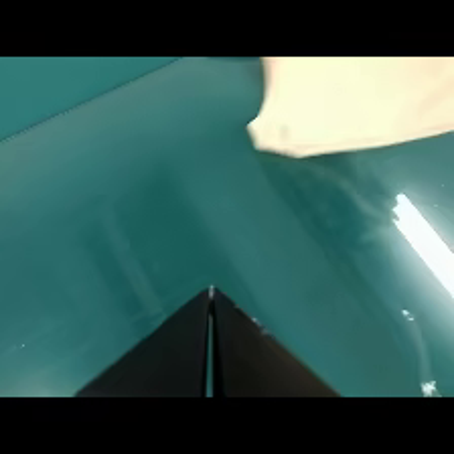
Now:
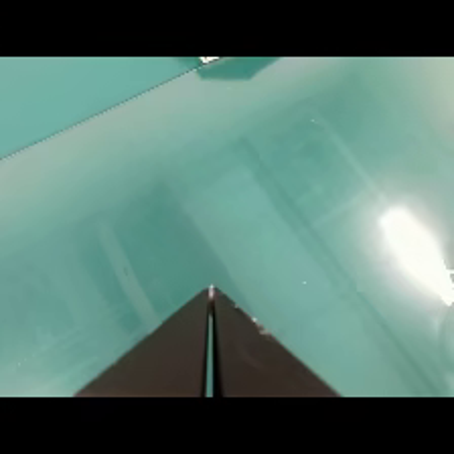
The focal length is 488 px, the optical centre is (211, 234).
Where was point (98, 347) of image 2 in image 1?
[98, 332]
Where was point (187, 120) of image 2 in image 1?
[191, 105]
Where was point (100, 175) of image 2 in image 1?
[102, 158]
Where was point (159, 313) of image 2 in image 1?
[159, 298]
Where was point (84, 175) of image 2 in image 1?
[85, 158]
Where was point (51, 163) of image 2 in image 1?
[52, 145]
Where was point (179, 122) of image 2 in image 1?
[182, 106]
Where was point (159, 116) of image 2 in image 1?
[162, 100]
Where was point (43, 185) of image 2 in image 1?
[44, 167]
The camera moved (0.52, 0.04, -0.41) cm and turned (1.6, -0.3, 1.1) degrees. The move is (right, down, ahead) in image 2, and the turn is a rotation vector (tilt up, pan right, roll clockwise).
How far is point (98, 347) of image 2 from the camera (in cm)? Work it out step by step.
Match in image 1: (98, 332)
Lens distortion: small
Without the rotation = (98, 332) rotated by (-1.6, 0.3, -1.1) degrees = (102, 348)
Shift in x = 102 − 98 = 4 px, too small to triangulate
Estimated depth ≈ 53.6 cm
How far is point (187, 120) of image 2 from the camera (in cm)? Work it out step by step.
Match in image 1: (191, 105)
Lens distortion: small
Without the rotation = (191, 105) rotated by (-1.6, 0.3, -1.1) degrees = (191, 120)
Shift in x = 191 − 187 = 4 px, too small to triangulate
Estimated depth ≈ 68.8 cm
